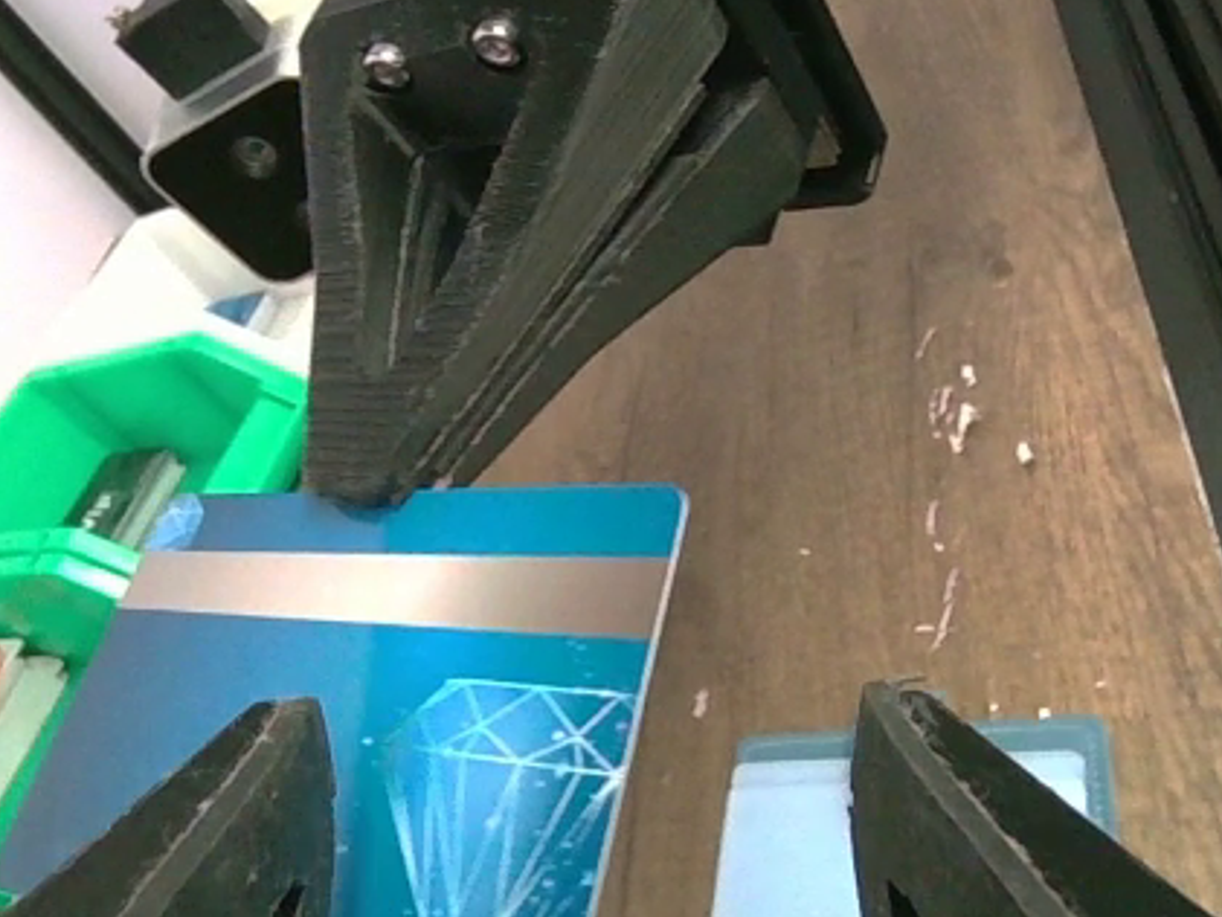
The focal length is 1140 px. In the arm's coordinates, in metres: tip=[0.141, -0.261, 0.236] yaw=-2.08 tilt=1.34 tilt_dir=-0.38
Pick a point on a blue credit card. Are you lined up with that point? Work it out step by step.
Blue credit card: at (410, 761)
Where the gripper would land if it went straight down: (640, 810)
Offset right in the image ≈ -0.025 m
Offset up in the image ≈ 0.011 m
Image right, in the arm's axes = (cos(yaw), sin(yaw)) = (cos(-2.08), sin(-2.08)) = (-0.487, -0.873)
Image up, in the arm's axes = (-sin(yaw), cos(yaw)) = (0.873, -0.487)
Move = offset right · image right + offset up · image up = -0.025 · (-0.487, -0.873) + 0.011 · (0.873, -0.487) = (0.022, 0.016) m
New position = tip + move = (0.141, -0.261) + (0.022, 0.016) = (0.163, -0.245) m
Length of the move = √(0.022² + 0.016²) = 0.027 m
Lined up (within 0.02 m)? 0.027 ≥ 0.02, so no
